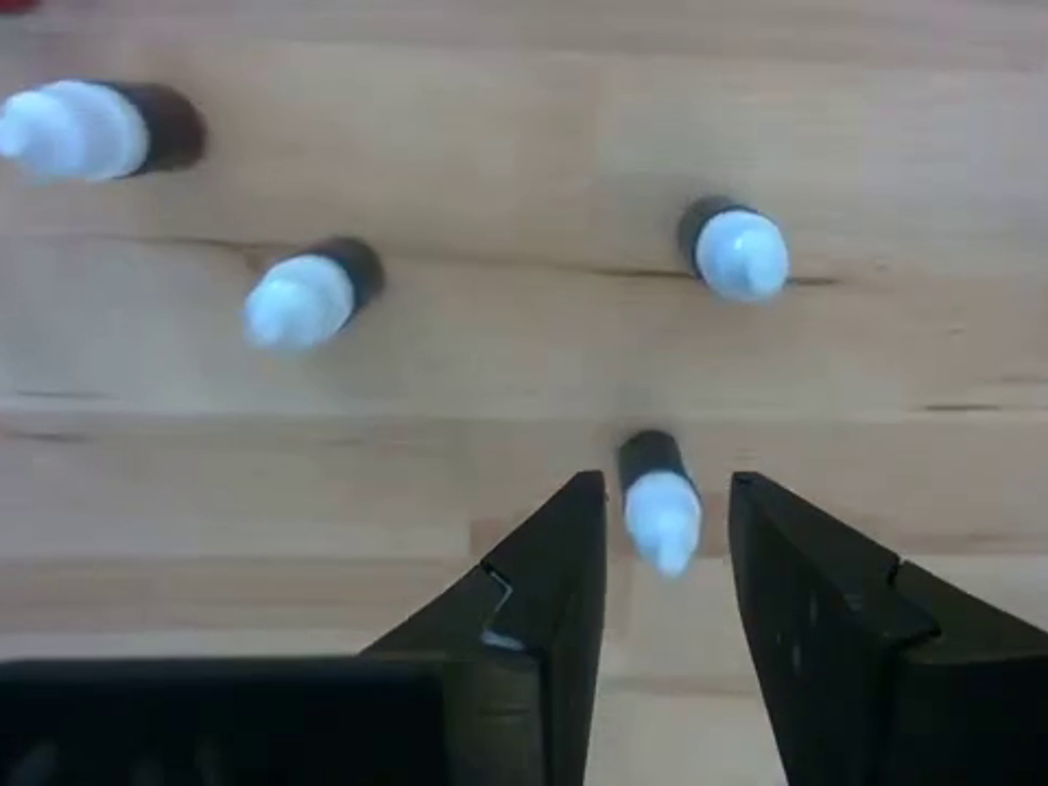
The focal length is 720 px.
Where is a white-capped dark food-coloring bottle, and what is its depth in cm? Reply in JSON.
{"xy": [81, 129], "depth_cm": 12.5}
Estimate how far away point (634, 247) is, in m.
0.176
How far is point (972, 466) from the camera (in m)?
0.204
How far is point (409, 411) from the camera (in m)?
0.189
